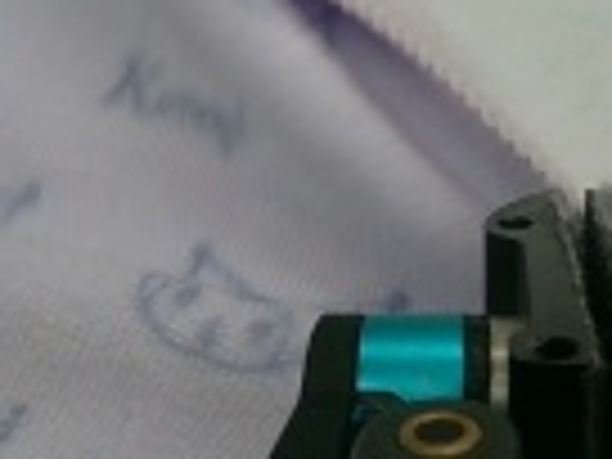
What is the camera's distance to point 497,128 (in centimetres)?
11.4

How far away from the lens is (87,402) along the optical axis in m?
0.110

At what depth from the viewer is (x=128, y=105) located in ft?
0.441

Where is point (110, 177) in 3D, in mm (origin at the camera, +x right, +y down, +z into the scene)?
(-24, -6, 129)

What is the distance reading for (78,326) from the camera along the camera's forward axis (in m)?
0.114

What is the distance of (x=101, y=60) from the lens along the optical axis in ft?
0.460

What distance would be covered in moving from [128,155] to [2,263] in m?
0.020

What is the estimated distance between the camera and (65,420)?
4.33 inches

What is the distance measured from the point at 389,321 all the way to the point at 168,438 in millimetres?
33

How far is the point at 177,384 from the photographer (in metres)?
0.107

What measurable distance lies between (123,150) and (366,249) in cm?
3.8

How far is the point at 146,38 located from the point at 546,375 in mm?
85

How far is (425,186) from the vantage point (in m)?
0.112

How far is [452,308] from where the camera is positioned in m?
0.104

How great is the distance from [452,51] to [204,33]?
33 millimetres

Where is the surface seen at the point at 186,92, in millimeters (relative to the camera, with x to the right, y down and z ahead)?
(-15, -18, 132)

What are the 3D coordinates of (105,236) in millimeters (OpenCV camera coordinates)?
(-23, 1, 123)
